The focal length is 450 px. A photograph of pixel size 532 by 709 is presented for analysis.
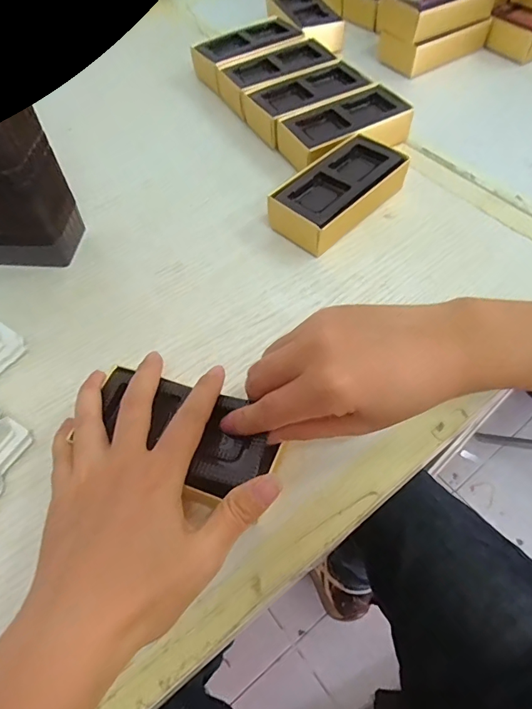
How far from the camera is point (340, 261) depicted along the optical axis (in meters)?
0.359

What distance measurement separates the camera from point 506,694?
0.336 metres

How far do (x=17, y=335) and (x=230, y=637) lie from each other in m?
0.247

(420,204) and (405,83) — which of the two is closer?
(420,204)

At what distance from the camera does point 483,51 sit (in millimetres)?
525

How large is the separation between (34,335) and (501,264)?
0.358m

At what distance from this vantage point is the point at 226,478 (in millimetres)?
226

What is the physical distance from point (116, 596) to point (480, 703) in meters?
0.313

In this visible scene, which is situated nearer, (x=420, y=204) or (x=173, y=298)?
(x=173, y=298)

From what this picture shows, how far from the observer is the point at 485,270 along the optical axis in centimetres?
34.7

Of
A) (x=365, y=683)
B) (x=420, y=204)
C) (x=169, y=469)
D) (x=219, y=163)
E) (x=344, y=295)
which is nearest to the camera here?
(x=169, y=469)

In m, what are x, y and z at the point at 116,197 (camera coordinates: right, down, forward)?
(-0.137, -0.144, 0.420)

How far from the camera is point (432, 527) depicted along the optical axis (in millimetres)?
448

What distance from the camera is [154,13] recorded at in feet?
2.080

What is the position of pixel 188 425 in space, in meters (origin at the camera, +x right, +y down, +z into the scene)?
(-0.041, 0.037, 0.239)

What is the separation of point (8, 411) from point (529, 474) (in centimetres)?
100.5

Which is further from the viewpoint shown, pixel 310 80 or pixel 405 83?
pixel 405 83

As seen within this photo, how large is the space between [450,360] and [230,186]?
0.947 ft

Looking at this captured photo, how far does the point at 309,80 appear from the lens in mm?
448

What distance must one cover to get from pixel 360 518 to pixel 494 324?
0.416ft

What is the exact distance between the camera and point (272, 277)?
0.357m

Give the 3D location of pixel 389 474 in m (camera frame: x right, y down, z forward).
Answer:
(0.073, 0.071, 0.263)

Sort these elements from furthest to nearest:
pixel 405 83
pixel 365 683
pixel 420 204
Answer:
pixel 365 683 → pixel 405 83 → pixel 420 204
